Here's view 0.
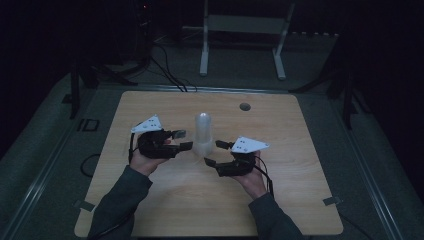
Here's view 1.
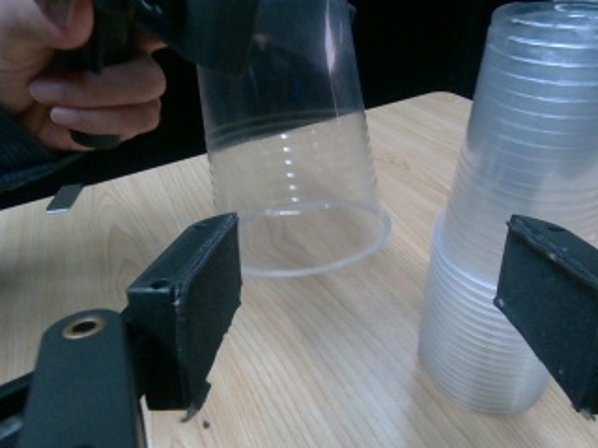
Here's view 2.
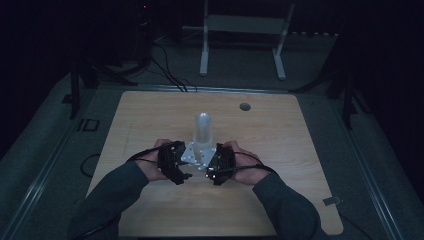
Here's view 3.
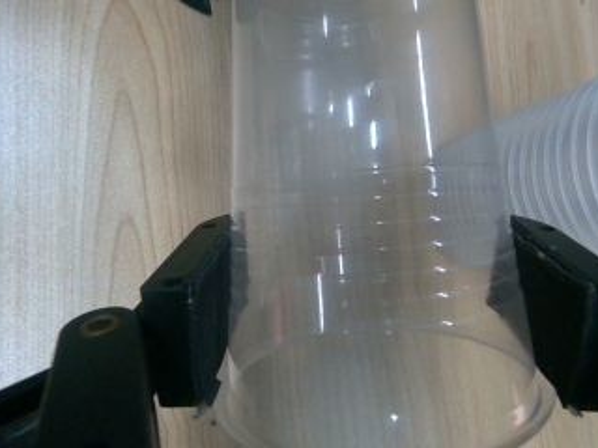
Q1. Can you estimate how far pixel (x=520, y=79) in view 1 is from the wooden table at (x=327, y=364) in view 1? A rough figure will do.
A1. 7 in.

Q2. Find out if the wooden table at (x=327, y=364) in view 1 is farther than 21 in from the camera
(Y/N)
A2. N.

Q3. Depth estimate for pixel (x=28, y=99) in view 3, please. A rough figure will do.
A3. 6 in.

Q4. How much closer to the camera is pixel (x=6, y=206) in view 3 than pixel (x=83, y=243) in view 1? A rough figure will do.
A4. 8 in.

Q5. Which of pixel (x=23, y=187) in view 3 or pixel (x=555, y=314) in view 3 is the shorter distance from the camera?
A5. Pixel (x=555, y=314) in view 3.

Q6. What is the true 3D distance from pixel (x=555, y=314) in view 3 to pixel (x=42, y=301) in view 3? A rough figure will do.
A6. 6 in.

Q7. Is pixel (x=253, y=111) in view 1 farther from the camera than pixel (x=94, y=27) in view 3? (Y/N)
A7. N.

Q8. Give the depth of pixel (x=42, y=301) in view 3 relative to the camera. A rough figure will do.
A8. 6 in.

